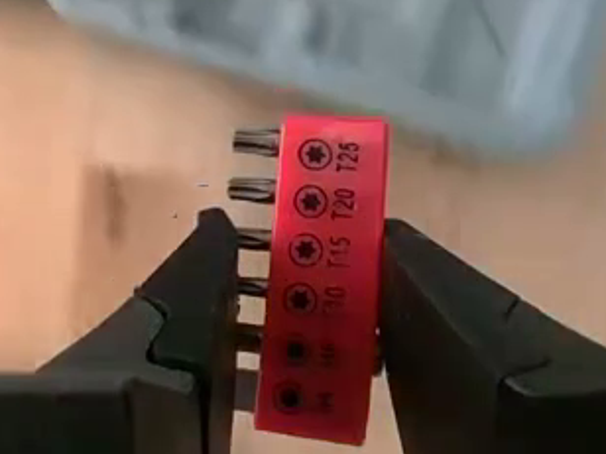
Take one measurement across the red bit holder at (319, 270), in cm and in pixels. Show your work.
Actual span ≈ 4.7 cm
Opposite edges: (312, 438), (335, 117)
Apparent span = √((335 − 312)² + (438 − 117)²) = 322 px
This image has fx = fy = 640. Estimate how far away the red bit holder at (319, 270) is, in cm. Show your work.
Depth = focal length × actual span / apparent span = 640 × 4.7 / 322 = 9.3 cm
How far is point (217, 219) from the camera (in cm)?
10.4
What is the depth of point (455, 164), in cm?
15.8
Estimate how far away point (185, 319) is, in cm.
6.9
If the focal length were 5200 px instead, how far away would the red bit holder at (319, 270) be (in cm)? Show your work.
Depth = focal length × actual span / apparent span = 5200 × 4.7 / 322 = 75.9 cm
